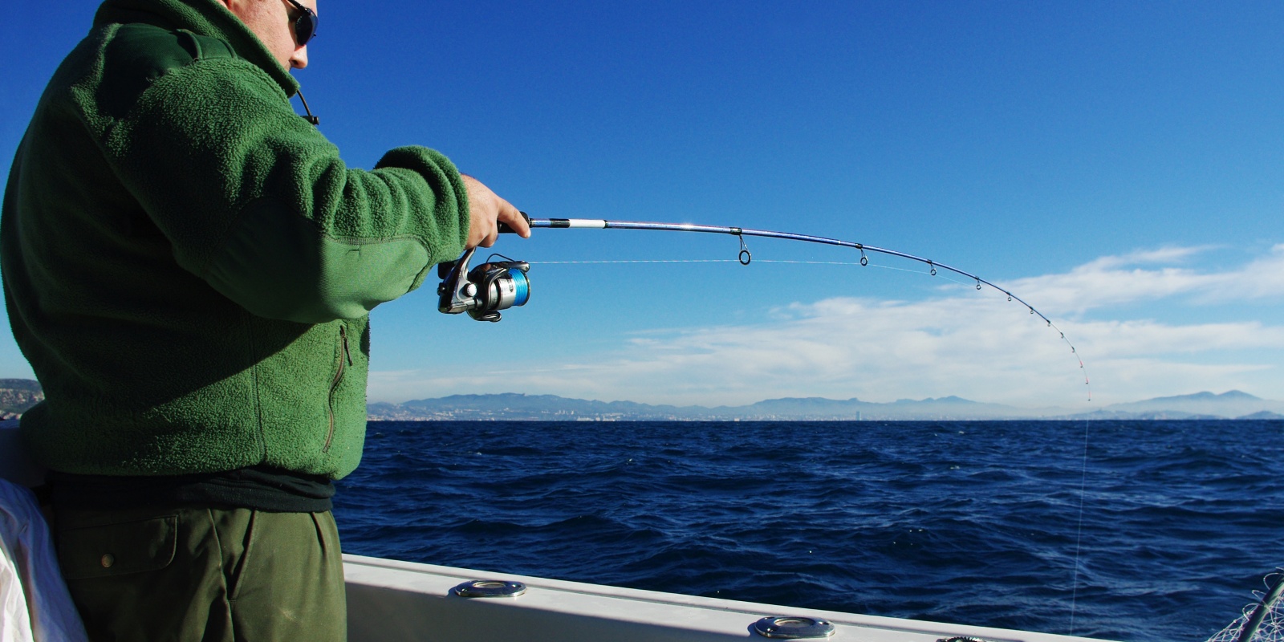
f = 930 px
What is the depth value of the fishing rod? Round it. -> 6 ft
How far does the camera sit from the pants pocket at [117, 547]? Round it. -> 4 ft
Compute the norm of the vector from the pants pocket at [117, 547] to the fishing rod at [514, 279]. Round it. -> 3 ft
